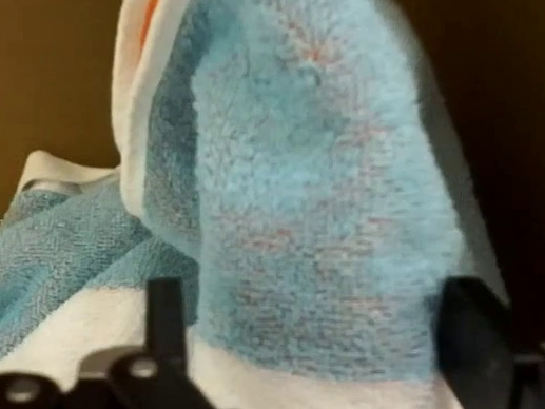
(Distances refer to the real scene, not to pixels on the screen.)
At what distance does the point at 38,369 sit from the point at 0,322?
3.4cm

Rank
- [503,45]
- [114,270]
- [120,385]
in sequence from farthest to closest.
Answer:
[114,270]
[503,45]
[120,385]

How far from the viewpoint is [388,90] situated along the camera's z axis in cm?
15.6

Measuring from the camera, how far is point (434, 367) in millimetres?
165

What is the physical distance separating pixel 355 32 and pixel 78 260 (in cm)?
16.9

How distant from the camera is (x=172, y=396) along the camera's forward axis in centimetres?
11.4

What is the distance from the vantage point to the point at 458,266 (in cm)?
16.3

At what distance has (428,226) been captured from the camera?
15.9 centimetres

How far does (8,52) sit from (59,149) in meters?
0.046

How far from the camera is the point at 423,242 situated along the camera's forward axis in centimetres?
15.9

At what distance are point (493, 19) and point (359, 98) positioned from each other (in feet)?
0.268

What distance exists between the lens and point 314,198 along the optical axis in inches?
6.18

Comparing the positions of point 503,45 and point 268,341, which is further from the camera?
point 503,45

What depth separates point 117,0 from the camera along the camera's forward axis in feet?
1.067

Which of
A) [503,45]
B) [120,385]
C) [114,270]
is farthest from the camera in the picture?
[114,270]

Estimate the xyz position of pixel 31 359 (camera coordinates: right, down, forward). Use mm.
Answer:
(-90, 58, 277)

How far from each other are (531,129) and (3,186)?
0.206m

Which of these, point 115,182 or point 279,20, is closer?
point 279,20

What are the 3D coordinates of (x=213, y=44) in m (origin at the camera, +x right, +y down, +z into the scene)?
(-0.013, -0.033, 0.162)

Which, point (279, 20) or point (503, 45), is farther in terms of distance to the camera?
point (503, 45)

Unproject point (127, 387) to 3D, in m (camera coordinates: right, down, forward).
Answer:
(-0.023, 0.028, 0.117)

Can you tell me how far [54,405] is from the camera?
0.358 ft
